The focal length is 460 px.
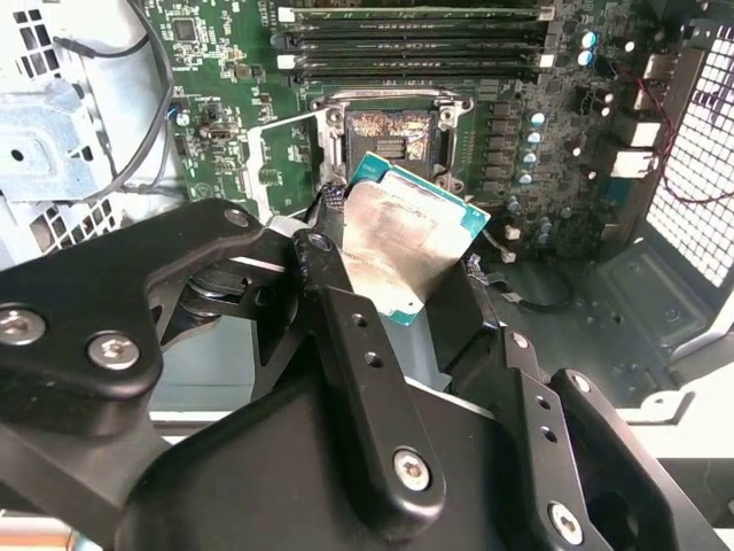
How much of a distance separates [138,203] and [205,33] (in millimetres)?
144

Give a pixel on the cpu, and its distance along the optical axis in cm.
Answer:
(414, 235), 13.7 cm

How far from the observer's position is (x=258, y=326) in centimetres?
11.0

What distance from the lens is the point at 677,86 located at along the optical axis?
25.6 centimetres

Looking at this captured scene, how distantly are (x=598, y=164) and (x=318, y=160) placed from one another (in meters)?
0.186

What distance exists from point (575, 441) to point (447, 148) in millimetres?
231

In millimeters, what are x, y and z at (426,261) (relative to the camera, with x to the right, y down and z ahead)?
(19, -4, 142)

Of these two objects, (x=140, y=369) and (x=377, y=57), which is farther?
(x=377, y=57)

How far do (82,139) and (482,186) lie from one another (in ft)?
0.778

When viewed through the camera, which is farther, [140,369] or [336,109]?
[336,109]

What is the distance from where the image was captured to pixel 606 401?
109mm

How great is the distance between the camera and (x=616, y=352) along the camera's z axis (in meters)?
0.269

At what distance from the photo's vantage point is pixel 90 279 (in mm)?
69

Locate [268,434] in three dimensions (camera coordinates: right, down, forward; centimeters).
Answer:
(-1.4, 2.3, 6.4)

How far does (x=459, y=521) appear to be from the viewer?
0.066 metres

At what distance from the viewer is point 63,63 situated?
27.8cm

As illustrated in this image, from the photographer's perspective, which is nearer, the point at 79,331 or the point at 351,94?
the point at 79,331

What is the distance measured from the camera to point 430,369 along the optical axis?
271mm
